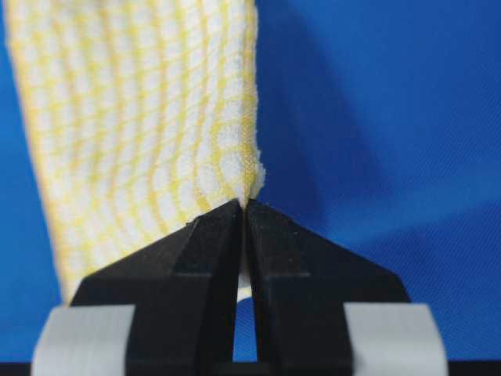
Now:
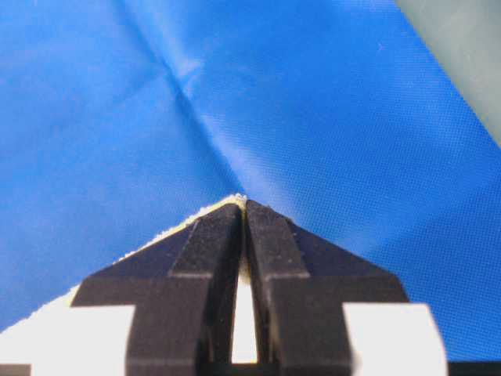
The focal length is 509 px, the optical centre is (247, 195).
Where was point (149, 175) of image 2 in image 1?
out of view
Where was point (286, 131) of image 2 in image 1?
out of view
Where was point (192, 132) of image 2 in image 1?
out of view
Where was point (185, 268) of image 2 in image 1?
on the gripper
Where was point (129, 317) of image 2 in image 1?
on the gripper
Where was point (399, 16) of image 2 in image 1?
out of view
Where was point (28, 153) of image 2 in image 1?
out of view
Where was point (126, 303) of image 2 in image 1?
on the gripper
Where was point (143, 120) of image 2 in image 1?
out of view
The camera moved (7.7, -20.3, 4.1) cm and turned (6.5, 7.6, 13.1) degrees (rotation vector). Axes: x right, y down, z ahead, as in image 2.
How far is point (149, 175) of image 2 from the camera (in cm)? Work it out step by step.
Same point in image 1: out of view, so can't triangulate
Depth ≈ 27.4 cm
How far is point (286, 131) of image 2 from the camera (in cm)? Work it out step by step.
Same point in image 1: out of view, so can't triangulate
Depth ≈ 27.5 cm
